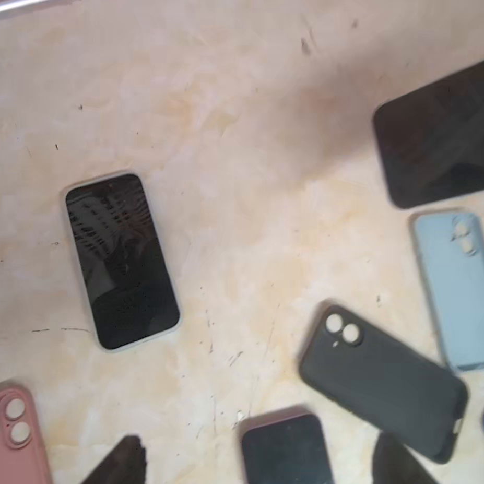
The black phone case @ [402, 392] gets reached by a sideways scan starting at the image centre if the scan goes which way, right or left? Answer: right
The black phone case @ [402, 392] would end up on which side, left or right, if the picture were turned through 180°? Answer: left
